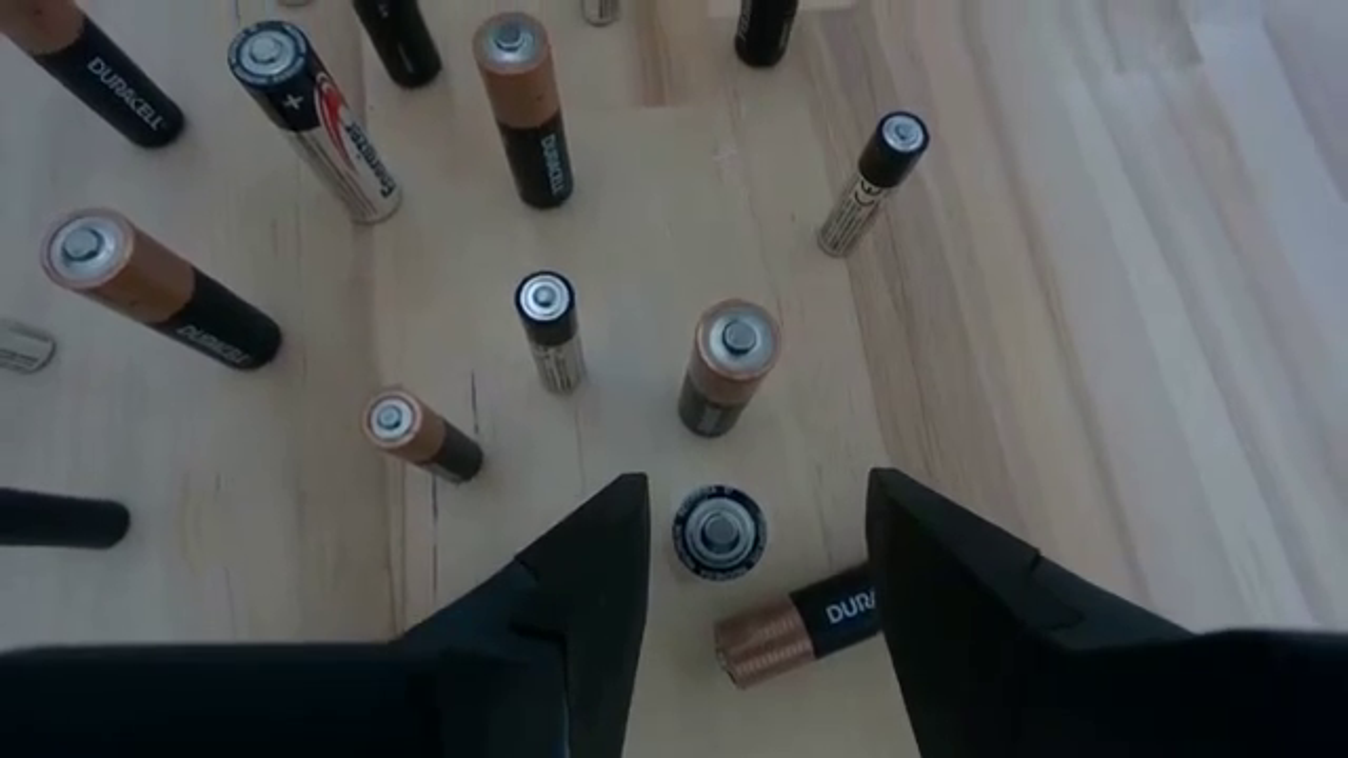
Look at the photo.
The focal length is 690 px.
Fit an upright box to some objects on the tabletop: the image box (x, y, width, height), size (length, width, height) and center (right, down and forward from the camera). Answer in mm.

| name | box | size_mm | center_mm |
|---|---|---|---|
| copper and black battery | [42, 208, 240, 163] | [15, 13, 49] | [-93, -14, 131] |
| copper and black battery | [678, 299, 103, 139] | [14, 13, 50] | [9, 1, 132] |
| copper and black battery | [362, 387, 122, 97] | [11, 9, 43] | [-45, 13, 130] |
| copper and black battery | [514, 272, 72, 122] | [10, 10, 44] | [-22, -6, 136] |
| copper and black battery | [227, 21, 175, 202] | [14, 14, 49] | [-71, -49, 143] |
| copper and black battery | [474, 13, 101, 195] | [14, 13, 49] | [-30, -52, 146] |
| copper and black battery | [817, 112, 112, 145] | [10, 10, 43] | [41, -40, 149] |

